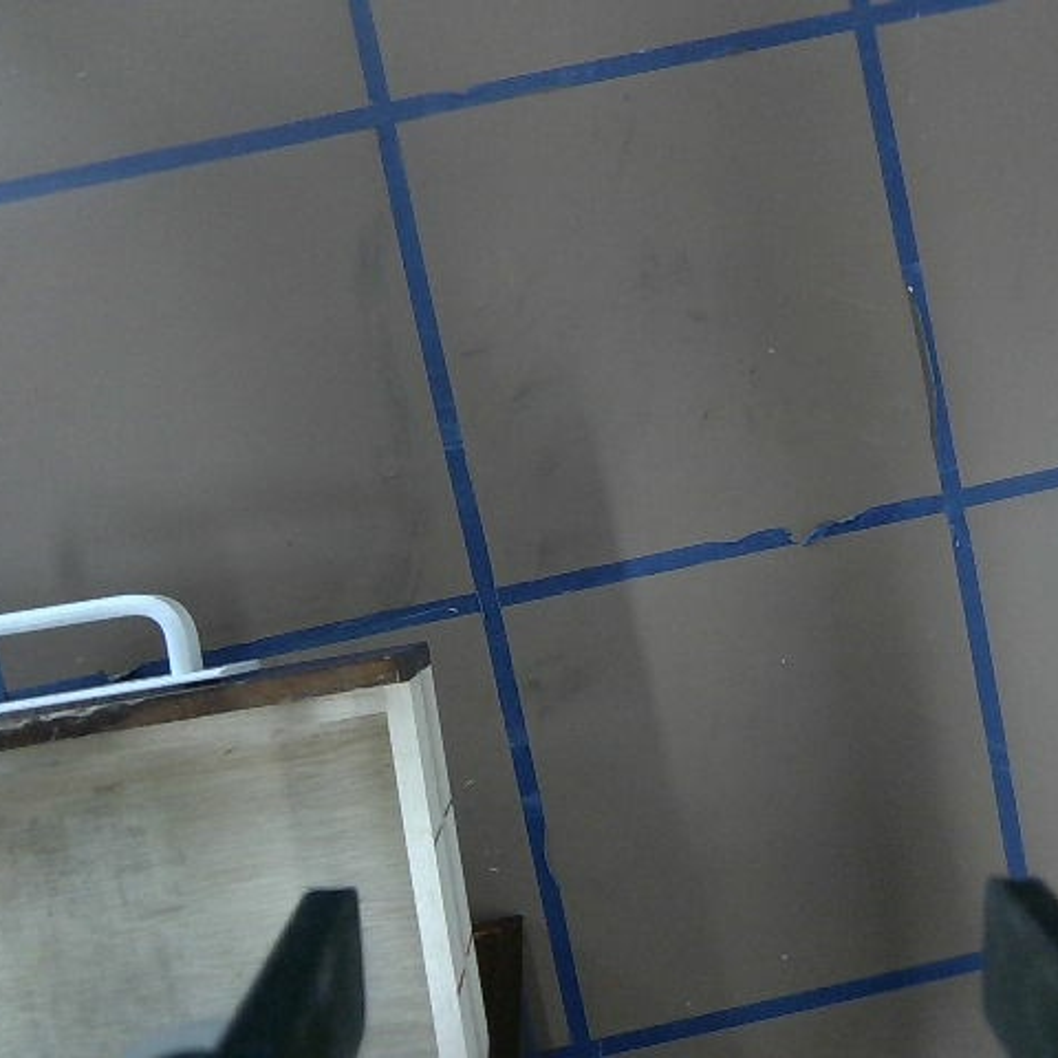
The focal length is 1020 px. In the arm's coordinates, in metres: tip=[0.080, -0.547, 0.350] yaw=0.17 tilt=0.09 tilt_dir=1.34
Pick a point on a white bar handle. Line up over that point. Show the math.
White bar handle: pixel (179, 633)
Where the gripper would land: (592, 636)
Gap right in the image ≈ -0.148 m
Gap up in the image ≈ 0.022 m
Image right, in the arm's axes = (cos(yaw), sin(yaw)) = (cos(0.17), sin(0.17)) = (0.986, 0.169)
Image up, in the arm's axes = (-sin(yaw), cos(yaw)) = (-0.169, 0.986)
Move = gap right × image right + gap up × image up = -0.148 × (0.986, 0.169) + 0.022 × (-0.169, 0.986) = (-0.150, -0.003) m
Target = tip + move = (0.080, -0.547) + (-0.150, -0.003) = (-0.070, -0.550) m
Distance to move = √((-0.150)² + (-0.003)²) = 0.150 m
Lined up to begin with (within 0.02 m)? 0.150 ≥ 0.02, so no
